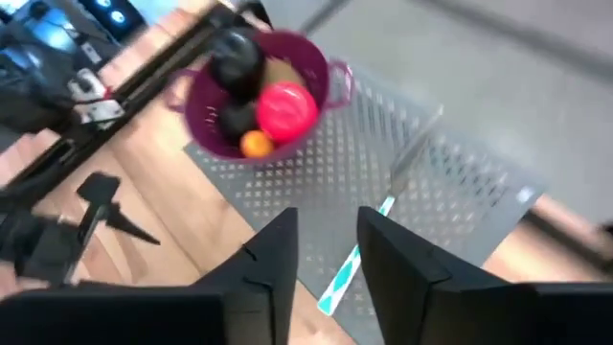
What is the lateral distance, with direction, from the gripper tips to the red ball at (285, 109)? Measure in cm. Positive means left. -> 2.7
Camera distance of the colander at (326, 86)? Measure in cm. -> 29.5
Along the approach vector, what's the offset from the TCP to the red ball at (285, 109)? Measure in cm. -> 18.0
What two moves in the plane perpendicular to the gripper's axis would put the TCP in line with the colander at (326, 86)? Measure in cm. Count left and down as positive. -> -1.0, -2.8
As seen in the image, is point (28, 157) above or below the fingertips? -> above
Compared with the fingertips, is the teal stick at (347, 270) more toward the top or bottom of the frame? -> bottom
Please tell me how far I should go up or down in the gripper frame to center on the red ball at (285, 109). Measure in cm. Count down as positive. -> -1.1
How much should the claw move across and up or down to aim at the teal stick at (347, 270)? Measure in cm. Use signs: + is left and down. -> -2.9, 13.0
